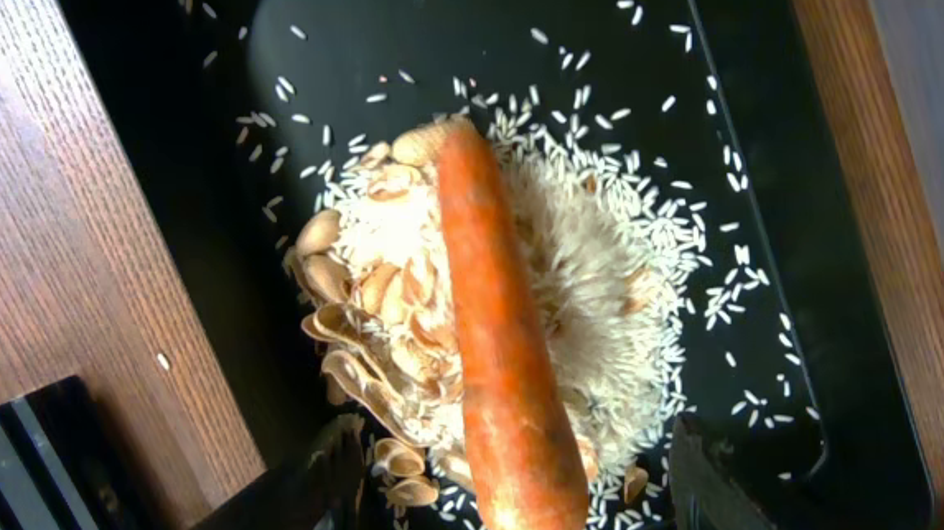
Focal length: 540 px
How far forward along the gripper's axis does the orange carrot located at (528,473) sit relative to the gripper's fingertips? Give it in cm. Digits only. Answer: 3.8
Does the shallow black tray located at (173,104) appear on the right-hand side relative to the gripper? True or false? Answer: False
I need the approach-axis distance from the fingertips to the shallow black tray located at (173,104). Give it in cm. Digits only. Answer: 10.9
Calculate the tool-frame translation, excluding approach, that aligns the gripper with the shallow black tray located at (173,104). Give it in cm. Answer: 11.5 left; 3.9 up
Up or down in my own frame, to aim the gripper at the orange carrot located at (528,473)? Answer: down
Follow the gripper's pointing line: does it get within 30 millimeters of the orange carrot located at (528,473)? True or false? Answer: False
